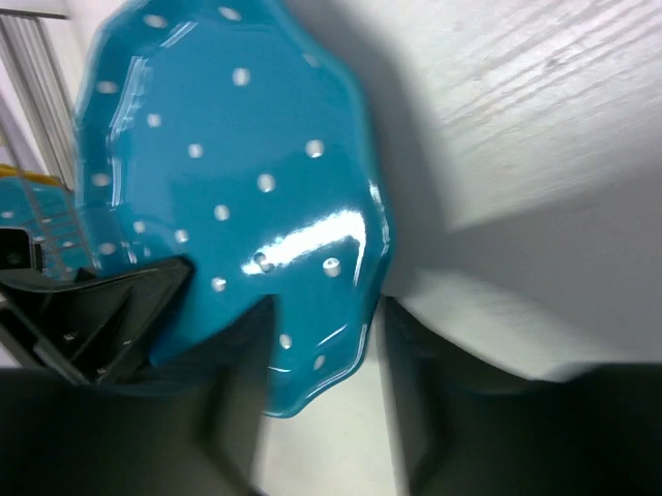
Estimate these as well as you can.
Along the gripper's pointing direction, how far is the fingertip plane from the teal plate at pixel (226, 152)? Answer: roughly 7.1 centimetres
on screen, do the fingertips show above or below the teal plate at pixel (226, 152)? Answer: below
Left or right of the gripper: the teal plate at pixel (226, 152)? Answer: left
